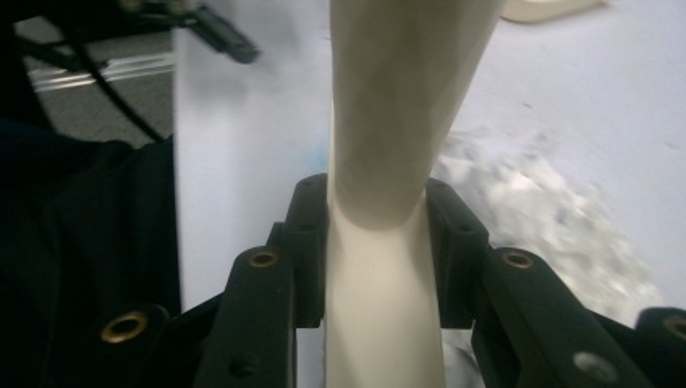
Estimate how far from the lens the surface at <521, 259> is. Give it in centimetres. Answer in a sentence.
The camera is separated from the surface at <521, 259> by 7.3 centimetres.

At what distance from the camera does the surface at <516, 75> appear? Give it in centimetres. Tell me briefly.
The depth of the surface at <516, 75> is 24.2 centimetres.

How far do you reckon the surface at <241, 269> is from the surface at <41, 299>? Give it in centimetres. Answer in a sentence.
The vector from the surface at <241, 269> to the surface at <41, 299> has a length of 20.9 centimetres.

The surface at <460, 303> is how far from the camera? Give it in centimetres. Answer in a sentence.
The estimated depth of the surface at <460, 303> from the camera is 8.1 centimetres.

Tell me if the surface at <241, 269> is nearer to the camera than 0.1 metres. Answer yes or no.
yes

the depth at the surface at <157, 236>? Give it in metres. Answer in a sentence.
The estimated depth of the surface at <157, 236> from the camera is 0.235 metres.

